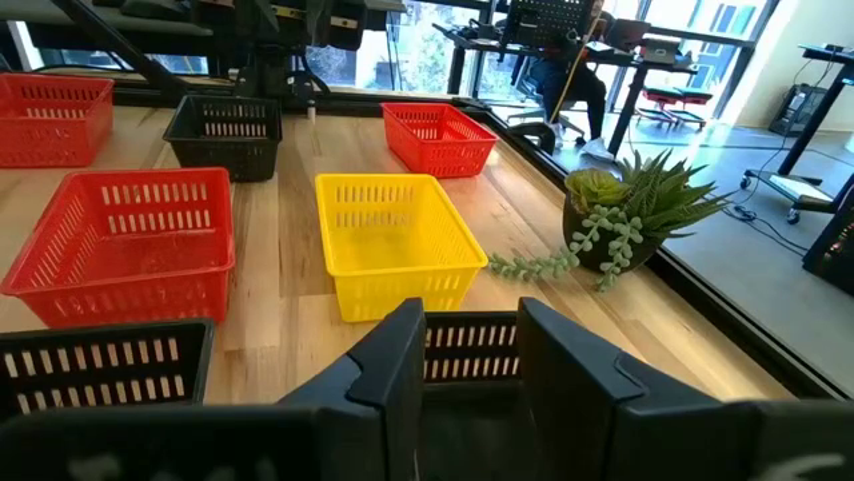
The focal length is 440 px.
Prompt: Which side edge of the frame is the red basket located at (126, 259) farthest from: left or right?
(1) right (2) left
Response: (1) right

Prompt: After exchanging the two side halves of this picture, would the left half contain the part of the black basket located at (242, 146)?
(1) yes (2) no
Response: (2) no

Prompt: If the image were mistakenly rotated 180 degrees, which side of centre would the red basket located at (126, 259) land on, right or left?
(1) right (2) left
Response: (1) right

